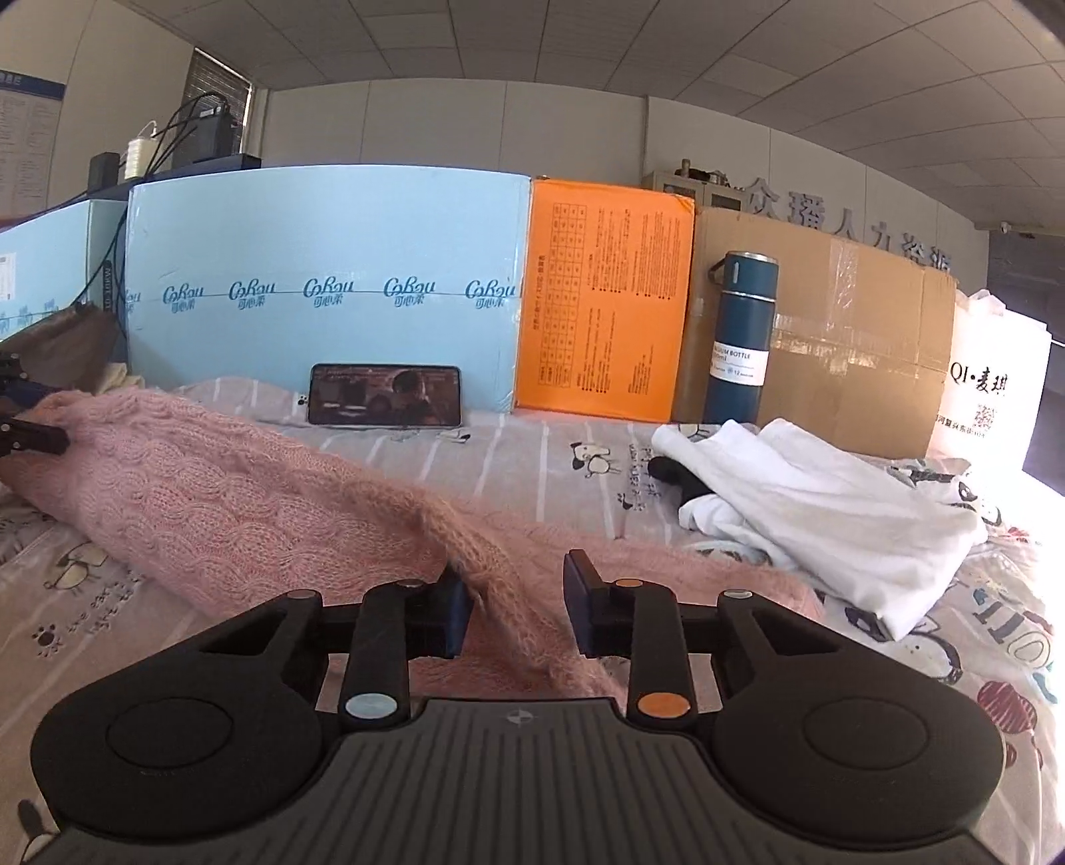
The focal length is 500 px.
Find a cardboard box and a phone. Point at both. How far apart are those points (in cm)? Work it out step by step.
Cardboard box: at (839, 346), depth ≈ 52.3 cm
Phone: at (385, 393), depth ≈ 49.3 cm
Gap in the image plane ≈ 54.6 cm
Depth gap = 52.3 − 49.3 = 3.0 cm
Distance = √(gap in the image plane² + depth gap²) = √(54.6² + 3.0²) = 54.7 cm
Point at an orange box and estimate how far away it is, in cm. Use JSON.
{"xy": [603, 303], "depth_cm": 55.9}
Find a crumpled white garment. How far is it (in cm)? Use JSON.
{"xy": [819, 506], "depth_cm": 31.2}
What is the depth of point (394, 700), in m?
0.058
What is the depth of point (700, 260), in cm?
52.9
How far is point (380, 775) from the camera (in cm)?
4.4
